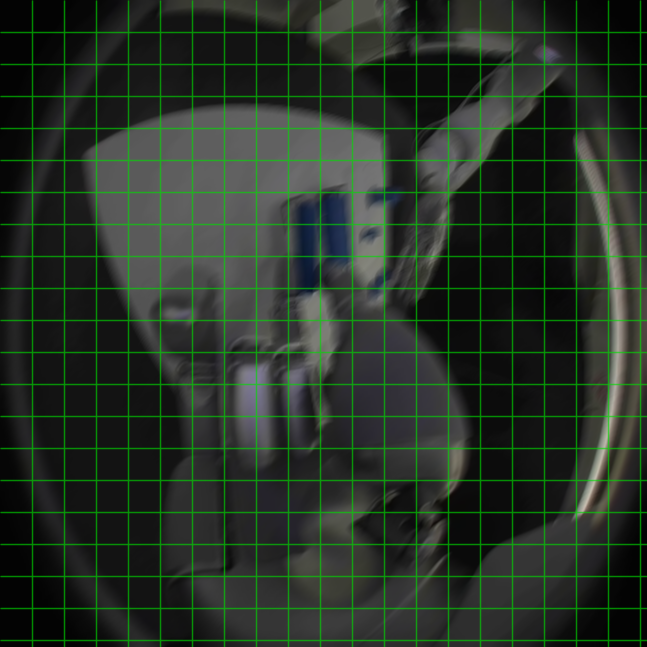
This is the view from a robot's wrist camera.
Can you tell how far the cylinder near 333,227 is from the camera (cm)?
about 15.4 cm

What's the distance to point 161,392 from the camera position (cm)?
about 9.0 cm

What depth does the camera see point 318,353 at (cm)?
about 21.1 cm

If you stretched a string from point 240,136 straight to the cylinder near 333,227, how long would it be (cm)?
about 9.8 cm

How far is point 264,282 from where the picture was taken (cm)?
about 14.2 cm

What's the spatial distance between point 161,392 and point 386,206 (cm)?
about 38.5 cm

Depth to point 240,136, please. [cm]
about 9.7 cm

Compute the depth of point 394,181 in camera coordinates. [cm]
about 33.2 cm

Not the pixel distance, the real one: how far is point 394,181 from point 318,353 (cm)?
about 34.4 cm

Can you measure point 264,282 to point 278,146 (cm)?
about 9.4 cm

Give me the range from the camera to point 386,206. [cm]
about 30.8 cm

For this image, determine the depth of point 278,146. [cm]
about 12.1 cm

